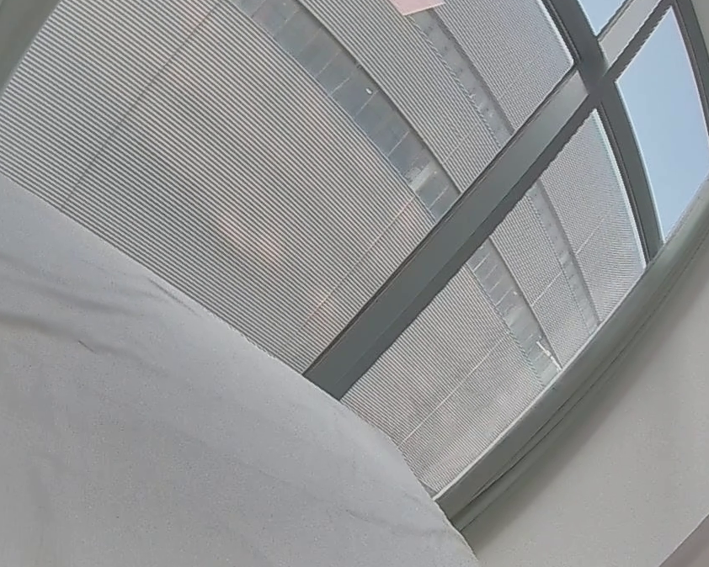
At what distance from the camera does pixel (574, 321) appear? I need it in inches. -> It's about 79.6 in away.
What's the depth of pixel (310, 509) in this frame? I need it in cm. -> 54.6 cm, roughly.
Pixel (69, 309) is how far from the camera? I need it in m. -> I'd say 0.485 m.
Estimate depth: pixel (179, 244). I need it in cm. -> I'd estimate 116.8 cm.
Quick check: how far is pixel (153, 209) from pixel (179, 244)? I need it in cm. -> I get 12.4 cm.
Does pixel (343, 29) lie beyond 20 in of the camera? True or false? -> true
